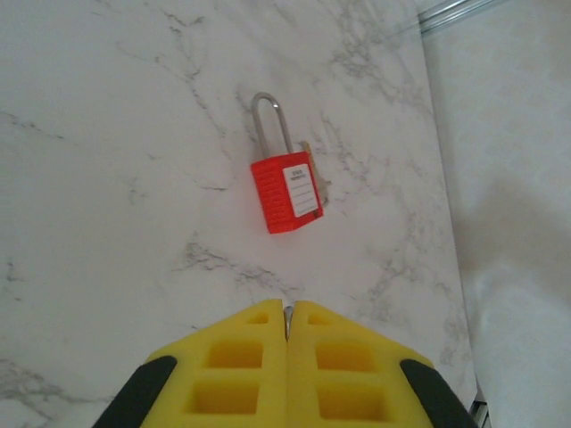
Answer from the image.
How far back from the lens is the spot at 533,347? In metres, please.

That's 0.577 metres.

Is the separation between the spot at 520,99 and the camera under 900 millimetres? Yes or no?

Yes.

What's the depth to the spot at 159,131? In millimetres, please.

About 166 millimetres.

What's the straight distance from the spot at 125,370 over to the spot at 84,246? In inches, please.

It comes to 2.0 inches.

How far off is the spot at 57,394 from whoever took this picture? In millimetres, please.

It's 118 millimetres away.

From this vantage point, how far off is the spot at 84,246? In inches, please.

I'd say 5.2 inches.

